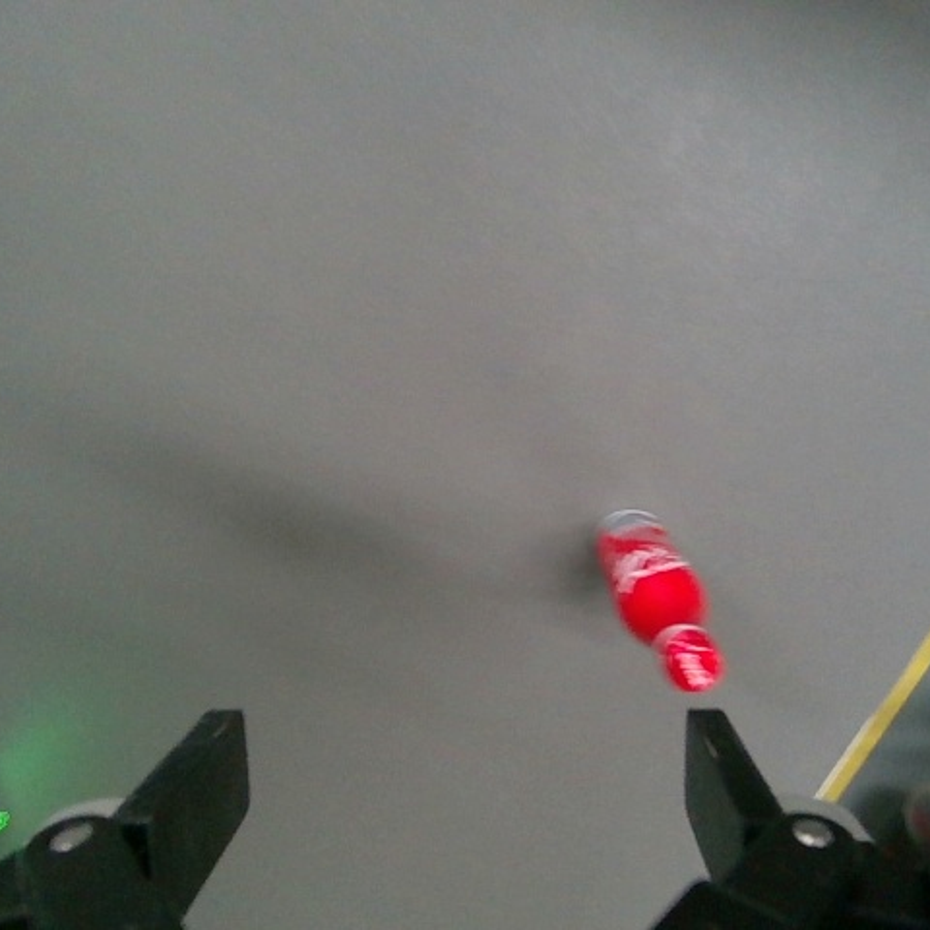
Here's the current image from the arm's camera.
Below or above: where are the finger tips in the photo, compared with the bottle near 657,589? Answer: below
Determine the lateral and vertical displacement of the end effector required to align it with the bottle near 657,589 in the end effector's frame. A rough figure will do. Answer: right 4 inches, down 2 inches
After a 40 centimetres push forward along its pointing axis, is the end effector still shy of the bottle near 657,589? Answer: no
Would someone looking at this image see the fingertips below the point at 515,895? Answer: no
